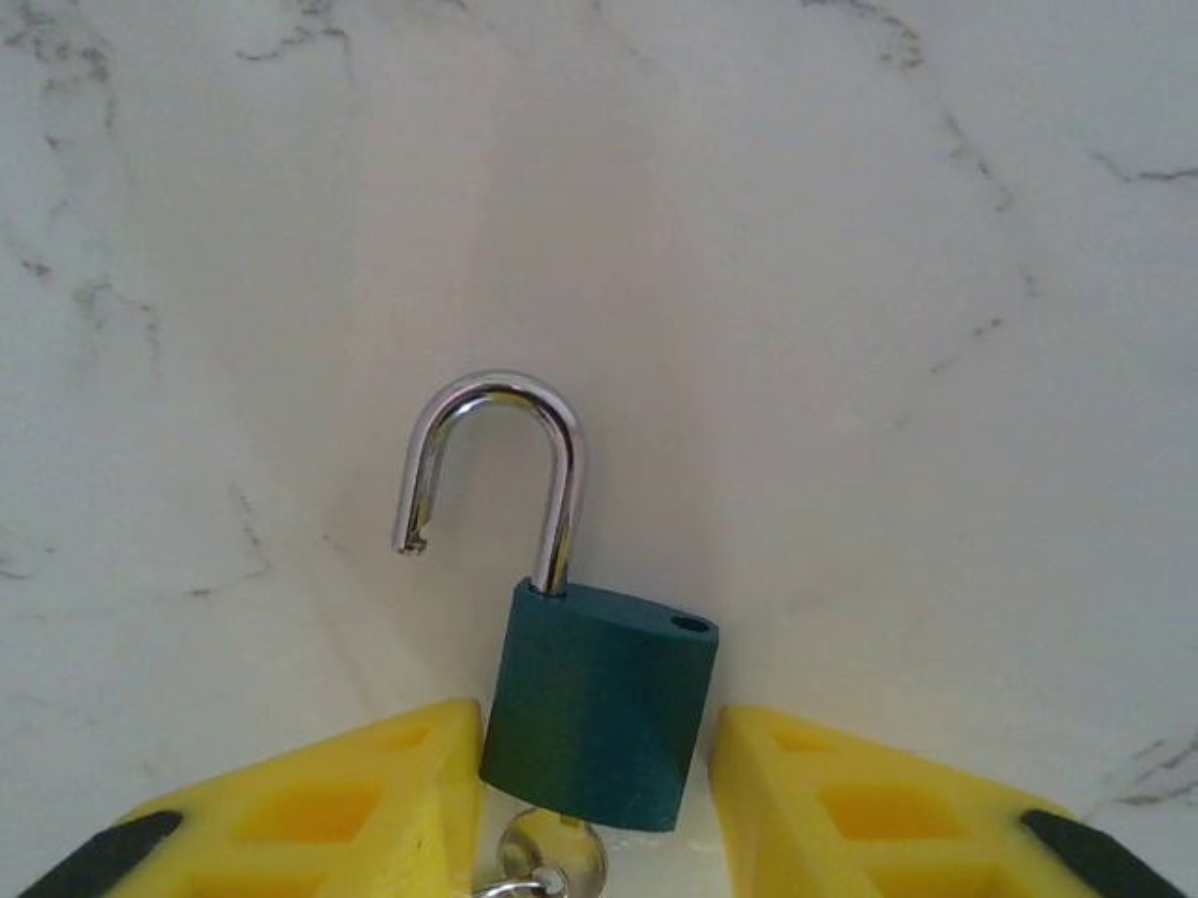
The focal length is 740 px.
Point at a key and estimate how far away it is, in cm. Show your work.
Pixel: (543, 852)
Edges: (500, 838), (608, 871)
Span in the image = sqrt((608 - 500)^2 + (871 - 838)^2) = 113 px
Real span: about 1.5 cm
Depth = focal length * real span / span in the image = 740 * 1.5 / 113 = 9.8 cm
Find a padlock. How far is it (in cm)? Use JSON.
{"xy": [599, 700], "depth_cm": 8.3}
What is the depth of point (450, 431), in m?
0.089
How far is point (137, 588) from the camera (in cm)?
9.8
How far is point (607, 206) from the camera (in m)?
0.088
